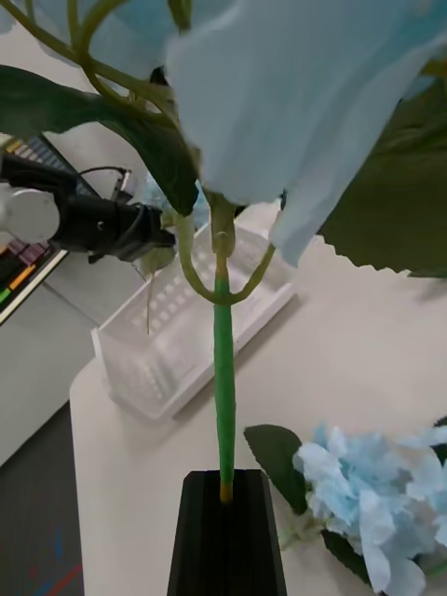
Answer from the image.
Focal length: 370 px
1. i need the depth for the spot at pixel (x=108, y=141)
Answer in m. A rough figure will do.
About 2.05 m
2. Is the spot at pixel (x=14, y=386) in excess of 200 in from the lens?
No
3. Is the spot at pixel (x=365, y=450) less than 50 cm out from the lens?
Yes
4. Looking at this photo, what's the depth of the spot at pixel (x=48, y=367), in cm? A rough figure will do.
About 227 cm
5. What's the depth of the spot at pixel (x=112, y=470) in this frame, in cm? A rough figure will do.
About 62 cm
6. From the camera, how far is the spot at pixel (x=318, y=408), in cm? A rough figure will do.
About 46 cm
